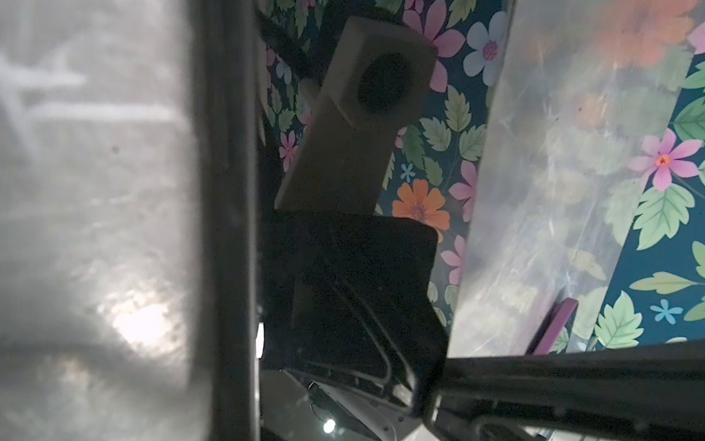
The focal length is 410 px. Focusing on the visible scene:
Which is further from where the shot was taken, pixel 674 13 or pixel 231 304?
pixel 674 13

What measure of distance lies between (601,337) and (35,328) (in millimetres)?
713

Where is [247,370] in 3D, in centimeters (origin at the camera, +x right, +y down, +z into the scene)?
(-2.1, 2.8, 7.6)

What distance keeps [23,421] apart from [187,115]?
0.048 metres

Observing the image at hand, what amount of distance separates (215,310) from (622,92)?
29.4 cm

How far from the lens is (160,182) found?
0.192 feet

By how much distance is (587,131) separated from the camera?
252 millimetres

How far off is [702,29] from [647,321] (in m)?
0.317

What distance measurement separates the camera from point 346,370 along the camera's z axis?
0.307ft

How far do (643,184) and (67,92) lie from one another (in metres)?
0.567

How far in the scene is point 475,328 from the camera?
200 mm

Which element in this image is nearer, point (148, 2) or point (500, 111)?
point (148, 2)

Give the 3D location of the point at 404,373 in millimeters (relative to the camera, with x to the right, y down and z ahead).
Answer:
(12, 35, 99)

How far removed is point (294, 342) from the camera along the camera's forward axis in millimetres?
84

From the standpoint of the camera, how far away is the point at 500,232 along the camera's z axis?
0.188 m

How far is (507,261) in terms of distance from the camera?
0.207m

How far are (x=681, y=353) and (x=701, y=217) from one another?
21.95 inches

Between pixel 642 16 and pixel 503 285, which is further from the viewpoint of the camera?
pixel 642 16

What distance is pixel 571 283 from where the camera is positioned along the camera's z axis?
0.356 metres

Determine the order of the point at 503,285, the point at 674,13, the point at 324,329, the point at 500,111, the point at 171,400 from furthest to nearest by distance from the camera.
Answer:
1. the point at 674,13
2. the point at 503,285
3. the point at 500,111
4. the point at 324,329
5. the point at 171,400

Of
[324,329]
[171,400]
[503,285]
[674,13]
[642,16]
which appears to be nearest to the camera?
[171,400]

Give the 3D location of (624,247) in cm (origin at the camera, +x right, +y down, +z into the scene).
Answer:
(34.2, 3.9, 60.1)

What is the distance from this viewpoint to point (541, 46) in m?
0.166
